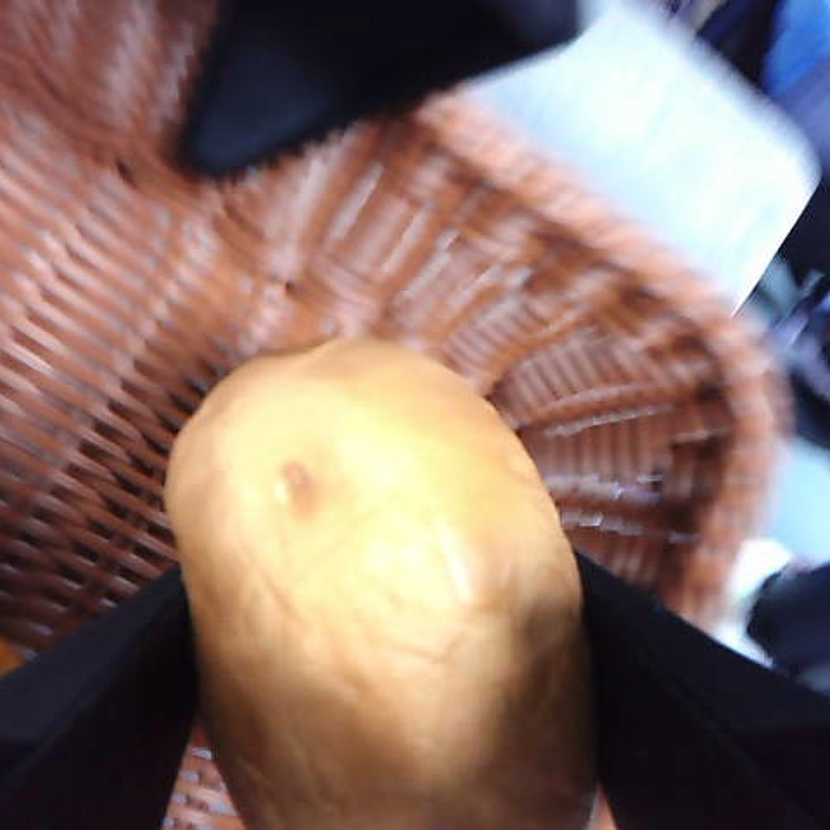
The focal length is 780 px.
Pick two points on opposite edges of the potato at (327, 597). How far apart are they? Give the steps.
Physical size ~ 5.2 cm
Edges: (191, 612), (577, 571)
Size in the image = sqrt((577 - 191)**2 + (612 - 571)**2) = 388 px
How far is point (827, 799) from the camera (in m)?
0.07
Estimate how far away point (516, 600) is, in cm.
9.3
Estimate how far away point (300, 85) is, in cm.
14.2
